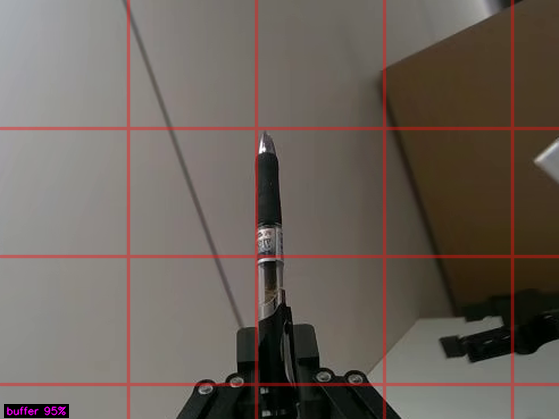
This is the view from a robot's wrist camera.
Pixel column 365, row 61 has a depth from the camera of 965 millimetres.
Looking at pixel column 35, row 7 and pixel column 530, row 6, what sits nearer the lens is pixel column 35, row 7.
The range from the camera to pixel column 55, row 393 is 424 millimetres.
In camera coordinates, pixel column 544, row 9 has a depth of 776 millimetres.
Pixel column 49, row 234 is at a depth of 446 millimetres.
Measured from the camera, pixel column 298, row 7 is 824 millimetres away.
